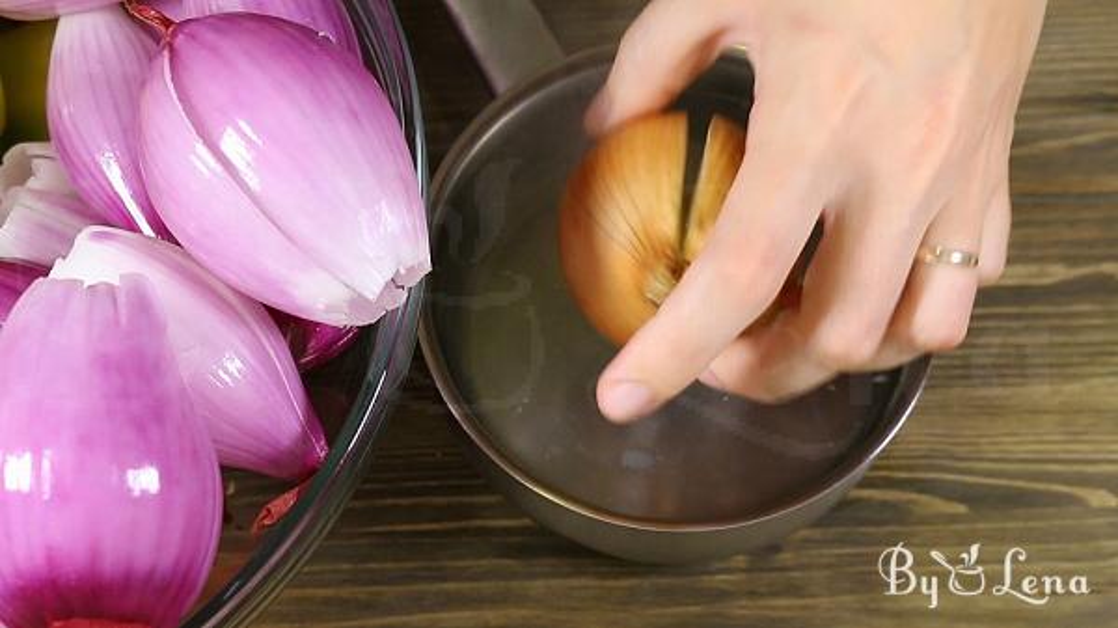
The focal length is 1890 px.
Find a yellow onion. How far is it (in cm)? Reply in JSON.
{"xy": [641, 217], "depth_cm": 56.0}
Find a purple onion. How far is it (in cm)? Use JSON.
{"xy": [282, 166], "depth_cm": 46.4}
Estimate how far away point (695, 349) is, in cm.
53.5
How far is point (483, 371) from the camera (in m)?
0.59
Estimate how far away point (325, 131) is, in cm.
46.9
